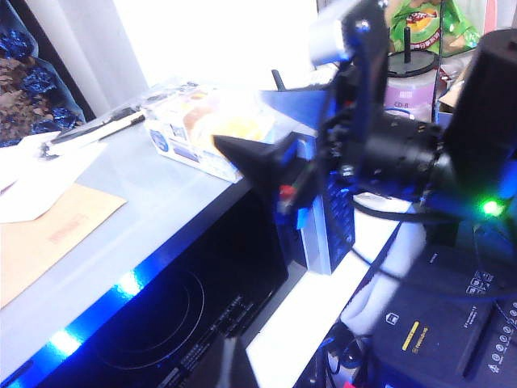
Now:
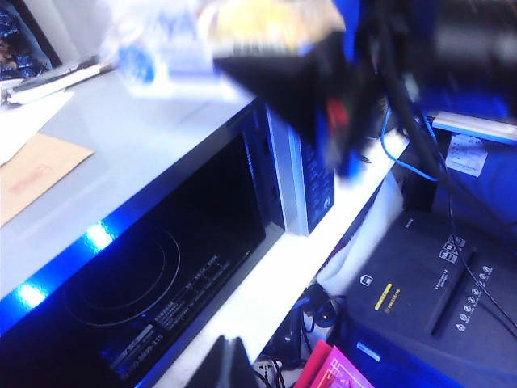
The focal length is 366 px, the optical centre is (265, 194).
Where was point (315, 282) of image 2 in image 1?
[339, 321]
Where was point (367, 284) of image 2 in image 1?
[393, 322]
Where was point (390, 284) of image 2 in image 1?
[417, 322]
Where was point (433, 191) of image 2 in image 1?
[456, 226]
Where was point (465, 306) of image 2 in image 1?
[497, 346]
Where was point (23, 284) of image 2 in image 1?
[62, 332]
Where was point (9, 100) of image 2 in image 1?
[47, 152]
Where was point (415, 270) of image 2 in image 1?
[443, 307]
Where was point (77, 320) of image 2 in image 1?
[105, 363]
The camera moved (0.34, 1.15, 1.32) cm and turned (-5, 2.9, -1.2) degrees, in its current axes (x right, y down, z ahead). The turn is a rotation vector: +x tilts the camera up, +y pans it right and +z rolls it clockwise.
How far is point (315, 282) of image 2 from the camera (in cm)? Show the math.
Match in image 1: (339, 321)
Lens distortion: small
With the camera's turn undone = (339, 321) rotated by (5, -2.9, 1.2) degrees = (316, 287)
Shift in y = 287 − 282 = 5 px, too small to triangulate
Depth ≈ 82.7 cm
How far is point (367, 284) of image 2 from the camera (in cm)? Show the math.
Match in image 1: (393, 322)
Lens distortion: small
With the camera's turn undone = (393, 322) rotated by (5, -2.9, 1.2) degrees = (367, 288)
Shift in y = 288 − 284 = 4 px, too small to triangulate
Depth ≈ 76.9 cm
